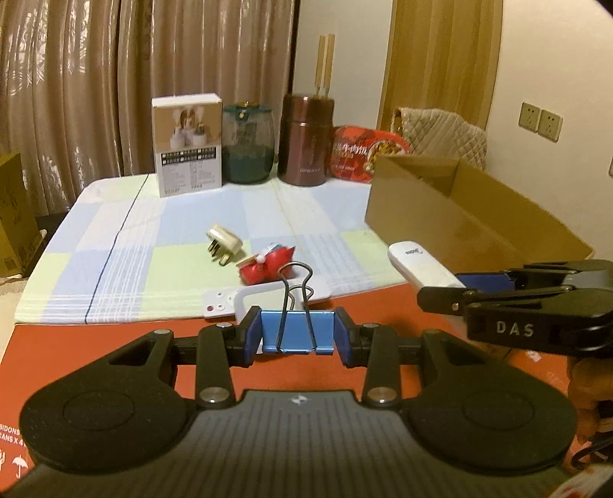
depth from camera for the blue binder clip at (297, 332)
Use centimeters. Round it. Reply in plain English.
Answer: The camera is separated from the blue binder clip at (297, 332) by 14 cm.
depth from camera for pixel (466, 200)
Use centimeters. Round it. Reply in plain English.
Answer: The camera is separated from pixel (466, 200) by 50 cm.
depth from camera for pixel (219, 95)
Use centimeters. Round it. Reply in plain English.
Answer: The camera is separated from pixel (219, 95) by 124 cm.
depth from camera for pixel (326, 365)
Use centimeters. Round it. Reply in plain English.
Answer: The camera is separated from pixel (326, 365) by 26 cm.
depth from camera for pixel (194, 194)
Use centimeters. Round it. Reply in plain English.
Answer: The camera is separated from pixel (194, 194) by 54 cm.
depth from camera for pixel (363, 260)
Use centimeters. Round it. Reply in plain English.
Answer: The camera is separated from pixel (363, 260) by 41 cm.
